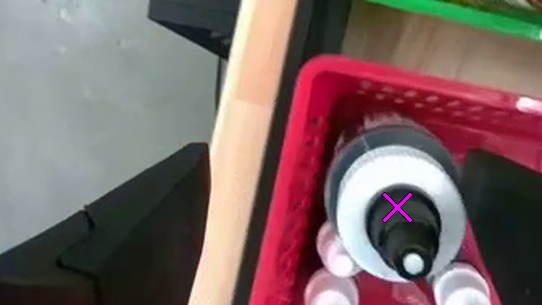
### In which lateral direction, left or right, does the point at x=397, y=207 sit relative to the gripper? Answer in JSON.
{"value": "right"}

